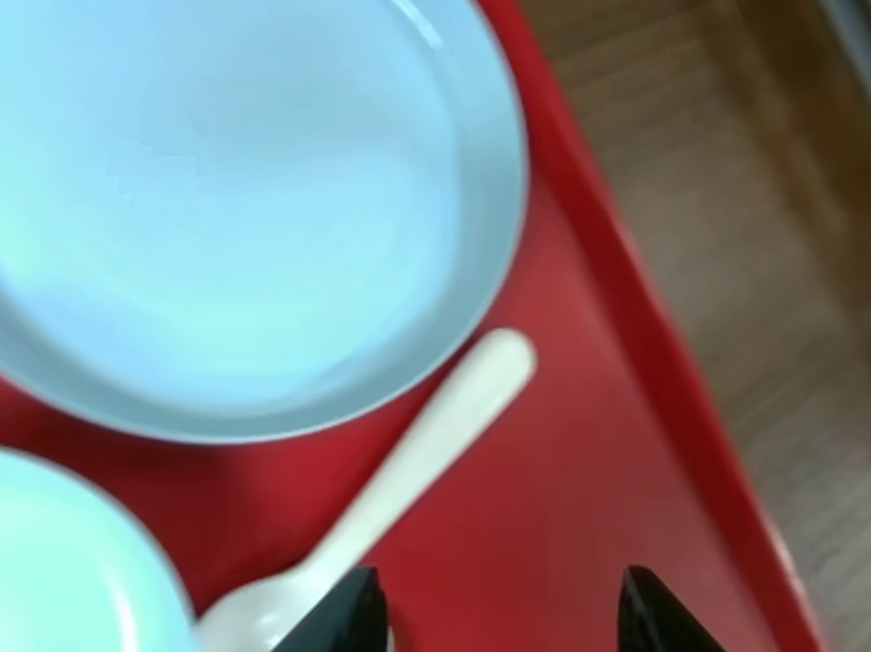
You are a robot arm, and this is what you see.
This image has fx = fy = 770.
Which way, and how far, should the hand shift sideways to be centered on the red tray at 593,487? Roughly is fine. -> That's 3 centimeters to the right.
Question for the scene: gripper goes 30 centimeters ahead in its facing direction — is the red tray at 593,487 still beyond it? True or false? -> false
